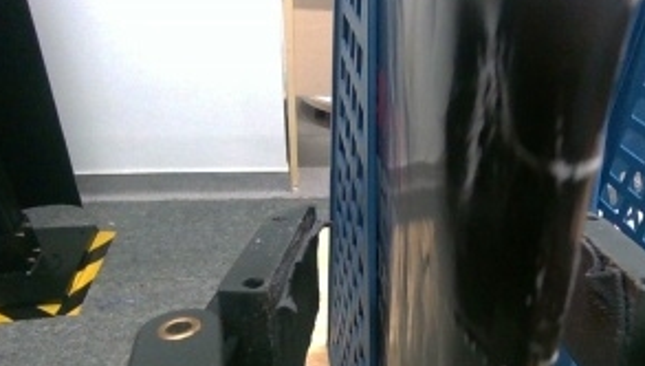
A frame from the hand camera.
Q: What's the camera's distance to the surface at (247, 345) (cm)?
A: 7.5 cm
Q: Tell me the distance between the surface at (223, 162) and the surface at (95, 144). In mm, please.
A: 372 mm
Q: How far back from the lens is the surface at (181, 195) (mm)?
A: 1624 mm
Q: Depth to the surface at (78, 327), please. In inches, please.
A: 45.4 in
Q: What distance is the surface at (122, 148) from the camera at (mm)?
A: 1559 mm
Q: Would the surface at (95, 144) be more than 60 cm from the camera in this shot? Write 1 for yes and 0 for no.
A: 1
